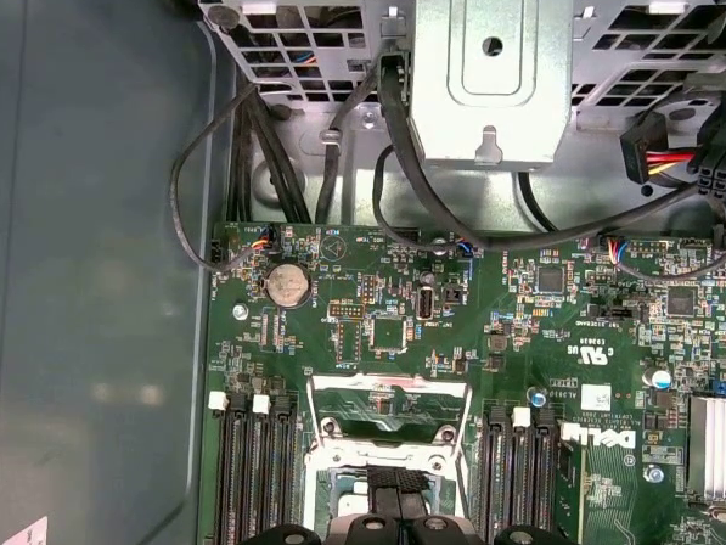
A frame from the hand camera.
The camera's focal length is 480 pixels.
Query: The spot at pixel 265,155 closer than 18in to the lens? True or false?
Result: True
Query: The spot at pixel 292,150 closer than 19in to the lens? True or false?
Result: True
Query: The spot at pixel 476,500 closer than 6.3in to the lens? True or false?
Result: False
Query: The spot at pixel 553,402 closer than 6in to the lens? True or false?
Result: False
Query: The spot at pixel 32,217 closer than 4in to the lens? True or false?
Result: False
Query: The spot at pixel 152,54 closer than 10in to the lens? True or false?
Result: True
